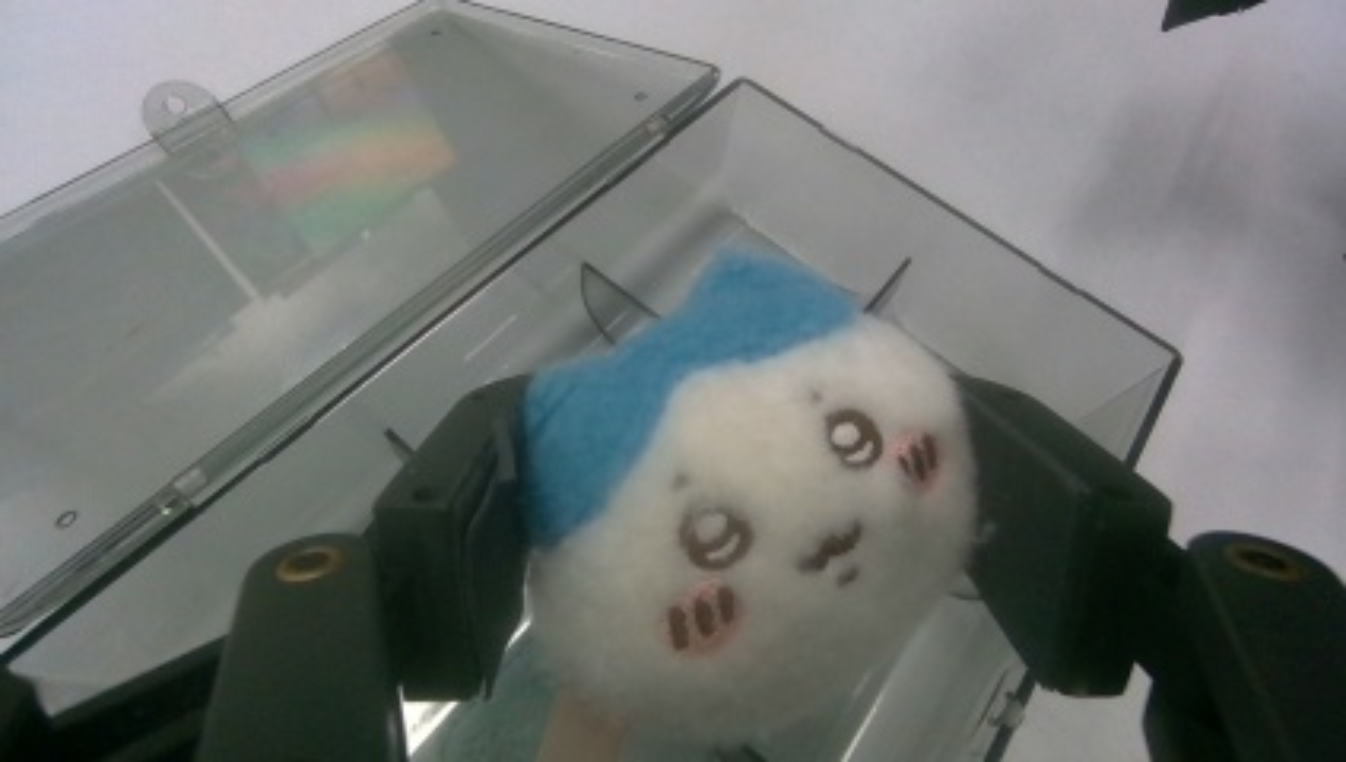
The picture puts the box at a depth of 18.4 cm.
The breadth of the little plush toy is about 5.6 cm.
